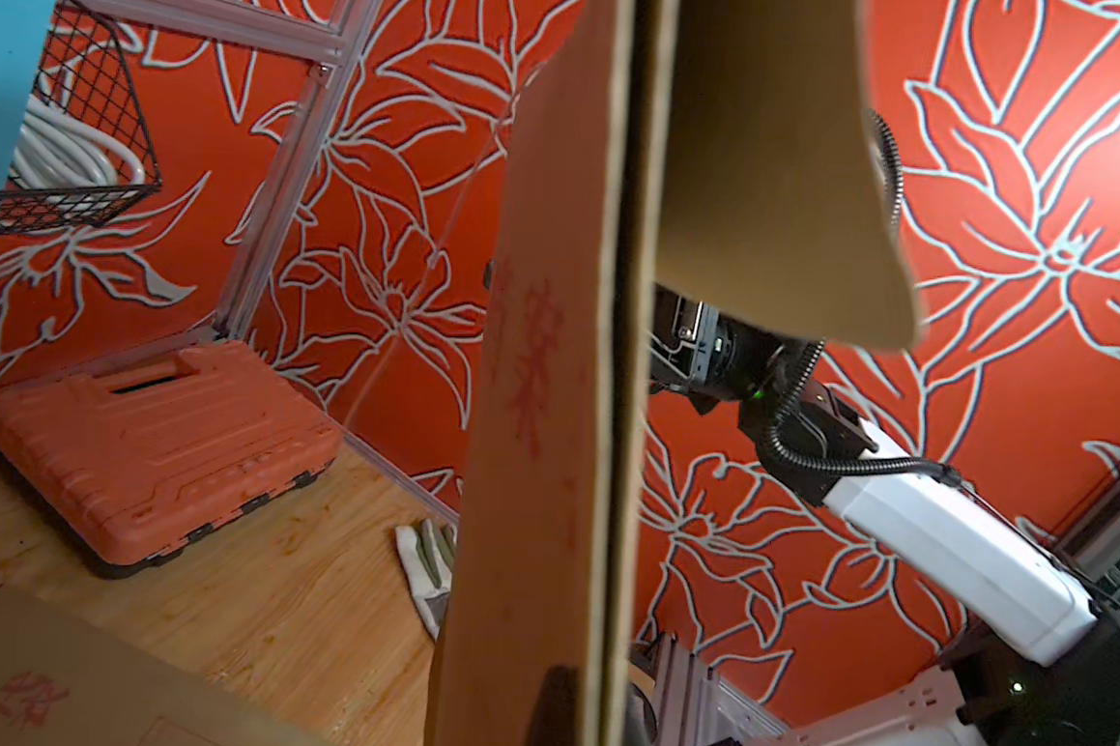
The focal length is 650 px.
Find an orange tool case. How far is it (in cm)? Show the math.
Position in the image: (152, 450)
Endpoints: (44, 498), (275, 374)
Size in the image = sqrt((275 - 44)^2 + (498 - 374)^2) = 262 px
True size ≈ 25.2 cm
Distance from the camera = focal length * true size / size in the image = 650 * 25.2 / 262 = 62.5 cm
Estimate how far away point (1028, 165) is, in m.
0.663
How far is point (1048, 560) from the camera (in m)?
0.451
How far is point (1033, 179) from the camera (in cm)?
66.6
